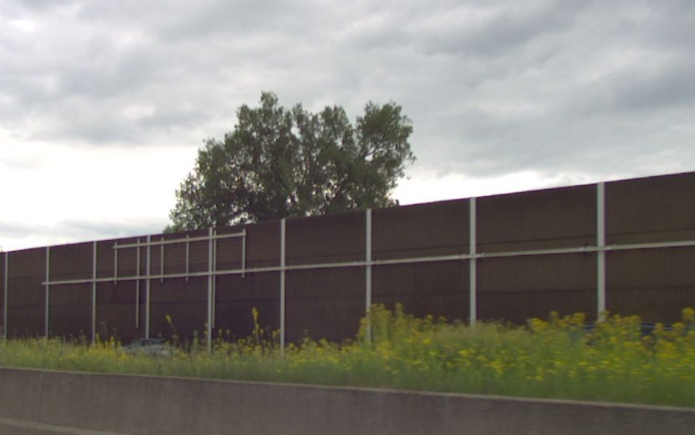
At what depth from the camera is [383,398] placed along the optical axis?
5.86 metres

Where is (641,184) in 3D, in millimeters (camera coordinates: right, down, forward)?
(10556, -1018, 30442)

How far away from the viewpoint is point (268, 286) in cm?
3885

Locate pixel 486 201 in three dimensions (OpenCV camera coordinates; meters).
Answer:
(5.66, -0.54, 33.39)

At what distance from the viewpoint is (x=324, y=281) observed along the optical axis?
37018mm

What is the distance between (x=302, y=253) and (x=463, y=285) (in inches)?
336

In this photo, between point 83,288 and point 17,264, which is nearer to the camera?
point 83,288

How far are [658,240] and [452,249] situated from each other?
25.6 ft

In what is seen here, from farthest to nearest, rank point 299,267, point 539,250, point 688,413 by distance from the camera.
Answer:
point 299,267 > point 539,250 > point 688,413

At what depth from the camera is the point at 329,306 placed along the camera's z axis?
36.7 meters

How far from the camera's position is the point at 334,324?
36514 millimetres

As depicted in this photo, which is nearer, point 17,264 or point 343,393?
point 343,393

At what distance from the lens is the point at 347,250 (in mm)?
36627

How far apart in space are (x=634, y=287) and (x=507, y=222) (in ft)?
17.7

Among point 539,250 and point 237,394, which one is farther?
point 539,250

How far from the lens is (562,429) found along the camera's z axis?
5.16m

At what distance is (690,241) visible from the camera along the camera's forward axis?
96.2ft

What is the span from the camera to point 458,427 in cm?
548

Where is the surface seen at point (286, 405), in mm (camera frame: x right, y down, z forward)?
(-514, 1543, 6318)

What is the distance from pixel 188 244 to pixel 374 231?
11.5 metres

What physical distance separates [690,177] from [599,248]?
3.73 m

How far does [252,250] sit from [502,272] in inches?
525

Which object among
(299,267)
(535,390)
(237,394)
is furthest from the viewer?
(299,267)
